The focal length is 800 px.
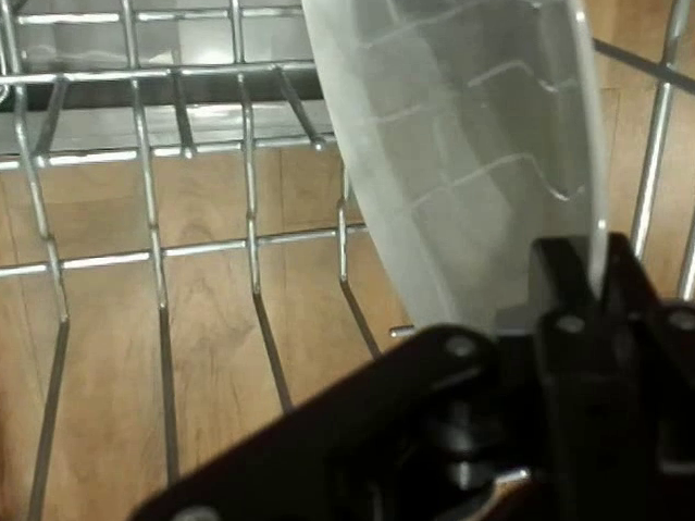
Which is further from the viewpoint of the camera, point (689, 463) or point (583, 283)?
point (583, 283)

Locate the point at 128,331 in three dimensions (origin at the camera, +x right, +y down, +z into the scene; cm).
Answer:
(-26.9, 8.7, 104.2)

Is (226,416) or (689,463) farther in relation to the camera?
(226,416)

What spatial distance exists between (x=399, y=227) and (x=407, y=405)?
0.498 ft

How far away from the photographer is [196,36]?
28.27 inches

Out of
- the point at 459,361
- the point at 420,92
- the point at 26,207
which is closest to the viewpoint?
the point at 459,361

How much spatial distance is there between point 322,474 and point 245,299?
0.973 metres

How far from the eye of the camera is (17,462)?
110.1 cm

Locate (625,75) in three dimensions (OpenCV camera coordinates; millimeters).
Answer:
(372, -248, 1023)

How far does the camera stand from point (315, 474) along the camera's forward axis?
0.311ft

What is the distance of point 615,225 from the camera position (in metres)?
1.130

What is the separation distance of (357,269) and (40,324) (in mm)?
388

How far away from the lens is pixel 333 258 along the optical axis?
1061 millimetres

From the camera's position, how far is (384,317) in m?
1.113

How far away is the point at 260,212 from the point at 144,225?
136 millimetres

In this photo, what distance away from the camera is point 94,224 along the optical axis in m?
0.972

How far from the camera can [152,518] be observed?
0.296 ft

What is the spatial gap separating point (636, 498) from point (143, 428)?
109.3 cm

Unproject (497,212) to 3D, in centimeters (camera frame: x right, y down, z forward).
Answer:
(4.0, -1.3, 20.7)

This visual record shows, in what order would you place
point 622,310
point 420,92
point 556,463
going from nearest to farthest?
point 556,463, point 622,310, point 420,92

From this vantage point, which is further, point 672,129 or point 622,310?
point 672,129

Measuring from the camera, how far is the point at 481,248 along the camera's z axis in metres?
0.218

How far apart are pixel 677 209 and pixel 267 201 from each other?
0.602m
